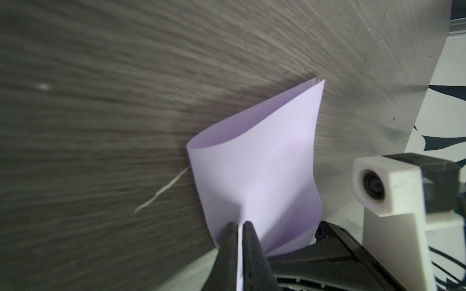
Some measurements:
In the left-right direction, the paper located at x=251, y=156 is displaced from the claw by 0.008 m right.
In the pointing direction, the distance still to close between the jaws and the paper located at x=251, y=156 is 0.010 m.
In the wrist camera image, pointing straight at the paper located at x=251, y=156 requires the gripper to move up.
